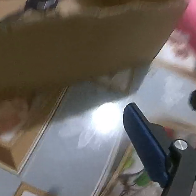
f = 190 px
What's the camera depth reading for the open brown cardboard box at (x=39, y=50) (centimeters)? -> Roughly 14.2 cm.
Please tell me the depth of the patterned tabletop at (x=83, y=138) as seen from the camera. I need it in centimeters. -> Roughly 20.2 cm.
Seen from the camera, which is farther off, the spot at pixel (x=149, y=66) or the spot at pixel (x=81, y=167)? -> The spot at pixel (x=149, y=66).
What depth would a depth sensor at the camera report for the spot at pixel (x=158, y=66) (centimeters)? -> Roughly 28.8 cm.
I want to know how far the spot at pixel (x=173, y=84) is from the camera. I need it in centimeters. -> Roughly 27.9 cm.
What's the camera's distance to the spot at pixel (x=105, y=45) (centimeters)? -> Roughly 18.1 cm.
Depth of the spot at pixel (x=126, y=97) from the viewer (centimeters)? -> Roughly 24.4 cm.
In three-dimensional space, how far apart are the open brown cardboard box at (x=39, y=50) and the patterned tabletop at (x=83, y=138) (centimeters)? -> Roughly 10.5 cm.
